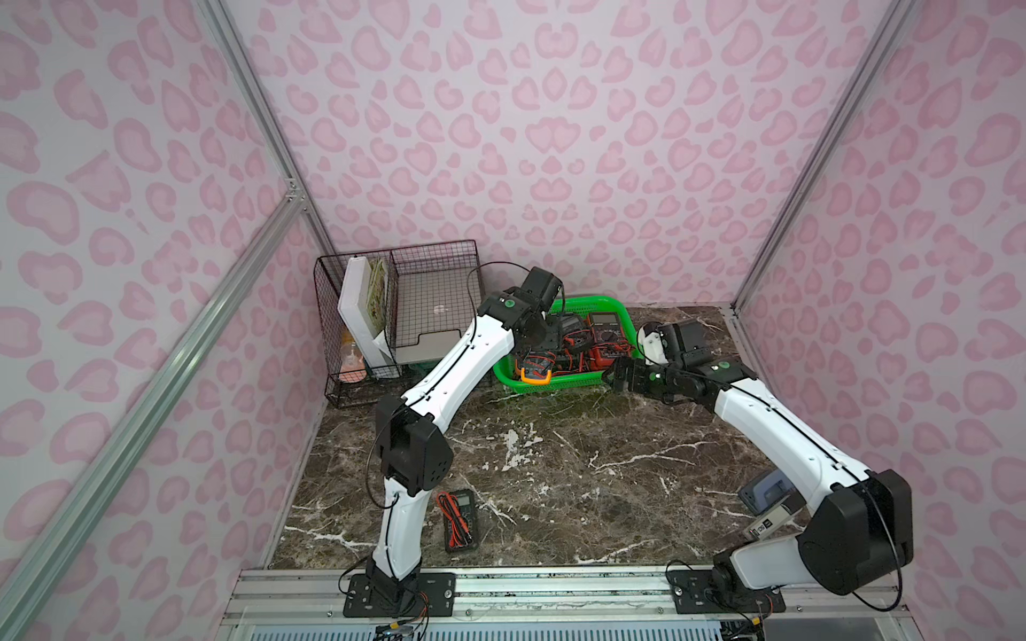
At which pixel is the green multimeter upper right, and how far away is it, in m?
(577, 337), 0.977 m
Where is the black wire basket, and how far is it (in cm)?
(377, 311), 97.6 cm
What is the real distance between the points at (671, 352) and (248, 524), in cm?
88.7
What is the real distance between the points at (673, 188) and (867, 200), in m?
0.38
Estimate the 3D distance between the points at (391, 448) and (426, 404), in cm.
8.2
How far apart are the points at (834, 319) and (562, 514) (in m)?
0.75
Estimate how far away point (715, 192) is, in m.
0.99
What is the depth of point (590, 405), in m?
1.02
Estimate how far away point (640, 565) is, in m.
0.79
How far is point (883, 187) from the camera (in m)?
0.78
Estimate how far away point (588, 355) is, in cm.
105.0
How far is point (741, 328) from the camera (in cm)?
123.5
